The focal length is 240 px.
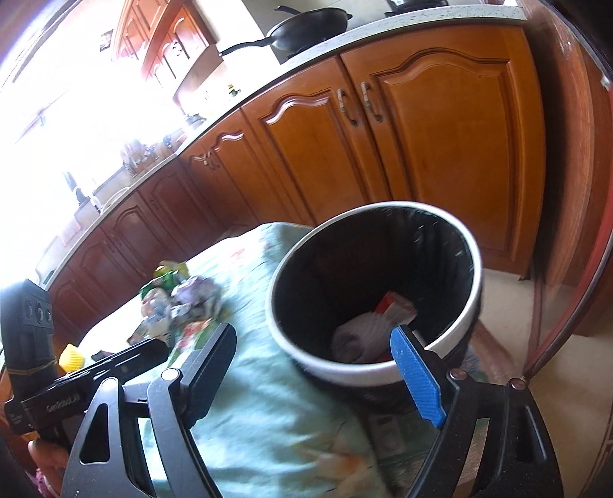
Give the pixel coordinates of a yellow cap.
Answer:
(71, 357)

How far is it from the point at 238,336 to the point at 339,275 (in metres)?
0.147

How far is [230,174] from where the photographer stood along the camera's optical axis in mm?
1091

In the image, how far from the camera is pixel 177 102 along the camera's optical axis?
1.457 meters

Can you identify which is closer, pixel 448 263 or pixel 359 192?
pixel 448 263

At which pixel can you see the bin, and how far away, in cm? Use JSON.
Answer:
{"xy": [475, 276], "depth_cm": 14.5}

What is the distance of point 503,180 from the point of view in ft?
1.310

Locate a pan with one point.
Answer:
[306, 27]

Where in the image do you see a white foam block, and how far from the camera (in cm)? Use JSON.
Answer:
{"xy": [360, 338], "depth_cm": 27.8}

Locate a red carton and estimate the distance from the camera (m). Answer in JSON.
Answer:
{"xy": [396, 308], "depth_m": 0.301}

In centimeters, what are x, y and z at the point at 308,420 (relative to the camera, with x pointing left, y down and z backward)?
(0.2, 12.3, -15.4)

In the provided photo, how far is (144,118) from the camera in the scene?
142.9 centimetres

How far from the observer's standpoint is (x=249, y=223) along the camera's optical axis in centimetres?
138.2

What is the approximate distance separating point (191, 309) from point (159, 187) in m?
1.437

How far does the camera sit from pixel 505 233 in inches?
19.03

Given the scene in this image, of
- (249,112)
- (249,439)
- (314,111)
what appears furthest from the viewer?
(249,112)

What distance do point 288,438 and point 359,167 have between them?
0.675 metres

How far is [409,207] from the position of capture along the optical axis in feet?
0.800

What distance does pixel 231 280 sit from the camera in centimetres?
32.5

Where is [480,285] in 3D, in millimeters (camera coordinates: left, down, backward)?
(-125, 17, -140)

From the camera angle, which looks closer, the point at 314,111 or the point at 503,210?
the point at 503,210

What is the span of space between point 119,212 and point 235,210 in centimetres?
81.2
